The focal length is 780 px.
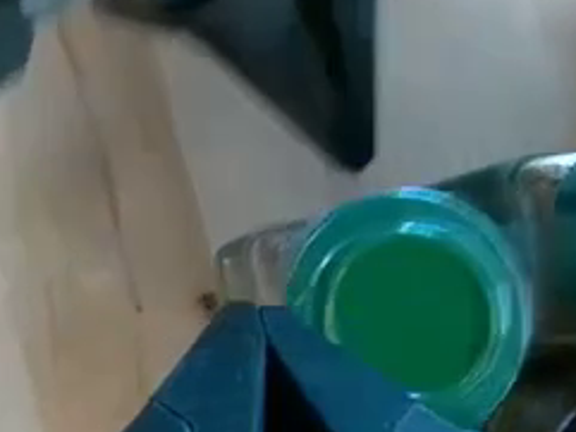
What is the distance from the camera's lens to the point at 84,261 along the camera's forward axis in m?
0.273

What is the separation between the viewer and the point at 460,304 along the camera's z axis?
13.2 centimetres

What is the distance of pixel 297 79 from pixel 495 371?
8.2 cm

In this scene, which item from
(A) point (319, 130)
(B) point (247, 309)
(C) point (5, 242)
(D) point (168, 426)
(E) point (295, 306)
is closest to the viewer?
(D) point (168, 426)

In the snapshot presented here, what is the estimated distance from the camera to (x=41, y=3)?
0.144 meters

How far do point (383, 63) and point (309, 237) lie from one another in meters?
0.133

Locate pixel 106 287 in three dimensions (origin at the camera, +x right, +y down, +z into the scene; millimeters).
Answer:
(-66, 26, 274)

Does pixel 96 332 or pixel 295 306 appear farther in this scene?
pixel 96 332

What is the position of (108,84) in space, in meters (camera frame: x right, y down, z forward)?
(-0.067, -0.049, 0.279)

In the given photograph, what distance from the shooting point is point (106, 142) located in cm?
27.8

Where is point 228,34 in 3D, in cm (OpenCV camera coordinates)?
(-1.3, -3.8, 16.1)

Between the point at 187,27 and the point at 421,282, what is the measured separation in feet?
0.231

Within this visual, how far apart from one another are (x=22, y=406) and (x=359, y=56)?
6.78 inches

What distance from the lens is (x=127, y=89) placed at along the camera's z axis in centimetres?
28.1

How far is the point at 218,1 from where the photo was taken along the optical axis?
151 millimetres

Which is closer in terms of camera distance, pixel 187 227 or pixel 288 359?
pixel 288 359

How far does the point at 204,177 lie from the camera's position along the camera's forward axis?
239mm

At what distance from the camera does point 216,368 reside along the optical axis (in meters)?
0.082

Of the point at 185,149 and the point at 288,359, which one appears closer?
the point at 288,359

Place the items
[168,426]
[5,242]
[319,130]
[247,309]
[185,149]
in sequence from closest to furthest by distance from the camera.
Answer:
[168,426]
[247,309]
[319,130]
[185,149]
[5,242]

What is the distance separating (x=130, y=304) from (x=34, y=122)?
7.5cm

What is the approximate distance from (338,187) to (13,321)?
12.4cm

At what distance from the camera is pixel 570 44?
26.6cm
